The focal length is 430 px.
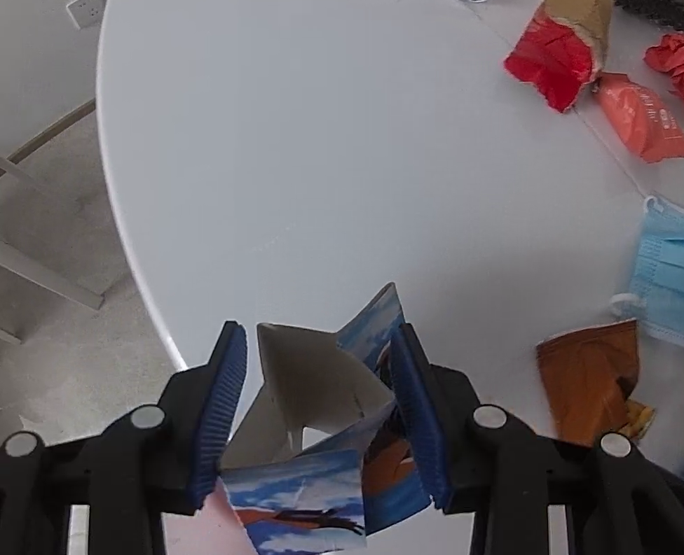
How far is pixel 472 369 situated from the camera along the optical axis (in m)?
0.172

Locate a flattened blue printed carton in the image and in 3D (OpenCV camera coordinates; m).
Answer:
[316, 479], at (-0.005, 0.045, 0.088)

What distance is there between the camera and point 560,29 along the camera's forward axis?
18.3 cm

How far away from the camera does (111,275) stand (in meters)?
0.934

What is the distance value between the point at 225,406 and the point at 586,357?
0.488 ft

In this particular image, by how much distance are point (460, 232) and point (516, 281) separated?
0.112 ft

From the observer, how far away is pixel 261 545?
9.5 cm

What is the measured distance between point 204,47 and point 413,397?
217 mm

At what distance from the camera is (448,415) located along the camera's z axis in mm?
83

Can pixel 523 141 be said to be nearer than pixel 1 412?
Yes

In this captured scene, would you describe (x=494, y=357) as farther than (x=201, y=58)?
No

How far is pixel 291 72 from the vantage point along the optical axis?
207 millimetres

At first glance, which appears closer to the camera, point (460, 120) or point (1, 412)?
point (460, 120)

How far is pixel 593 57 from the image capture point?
17.2cm

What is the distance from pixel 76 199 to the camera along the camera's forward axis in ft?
3.219

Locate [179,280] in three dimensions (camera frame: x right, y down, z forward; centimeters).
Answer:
(-7.0, 0.2, 17.7)

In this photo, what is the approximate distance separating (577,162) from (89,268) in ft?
3.449

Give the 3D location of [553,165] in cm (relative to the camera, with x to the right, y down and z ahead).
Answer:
(11.1, -5.5, 19.9)
